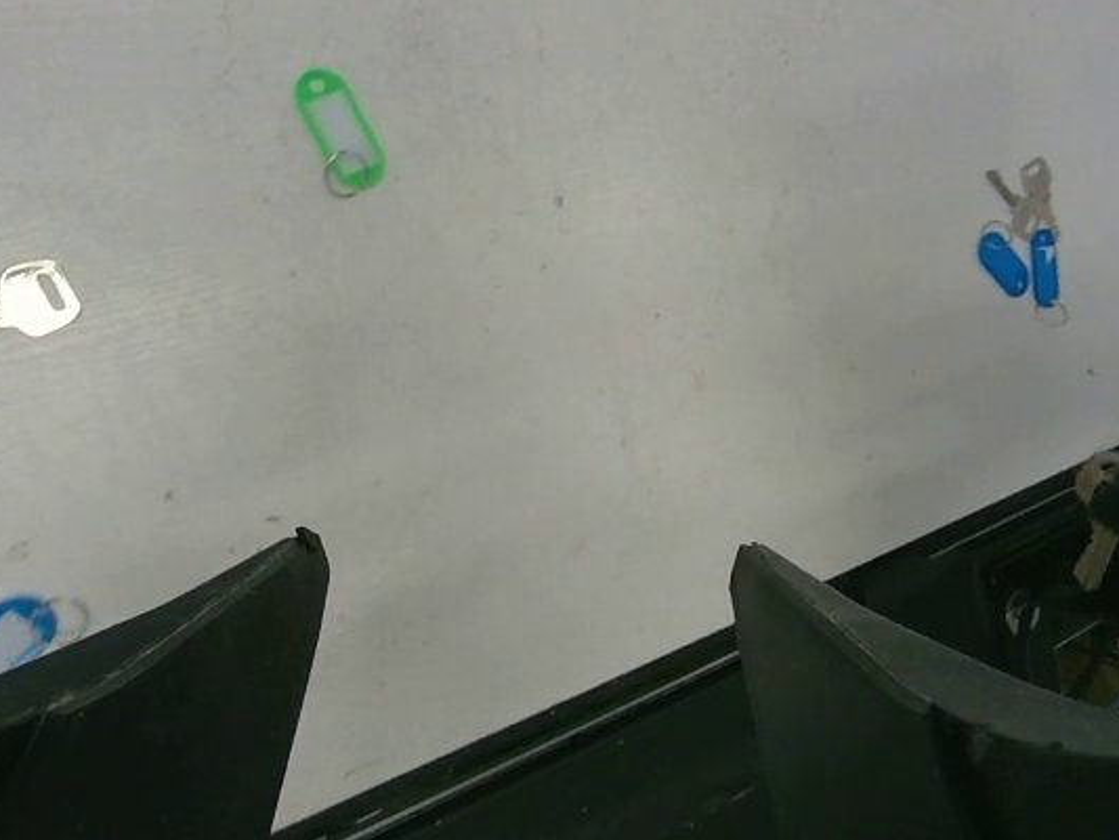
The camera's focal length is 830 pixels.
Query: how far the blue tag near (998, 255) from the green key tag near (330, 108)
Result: approximately 39.0 cm
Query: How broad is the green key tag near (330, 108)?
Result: approximately 2.2 cm
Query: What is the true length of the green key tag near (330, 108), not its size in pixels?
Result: approximately 4.9 cm
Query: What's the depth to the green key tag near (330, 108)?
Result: approximately 32.7 cm
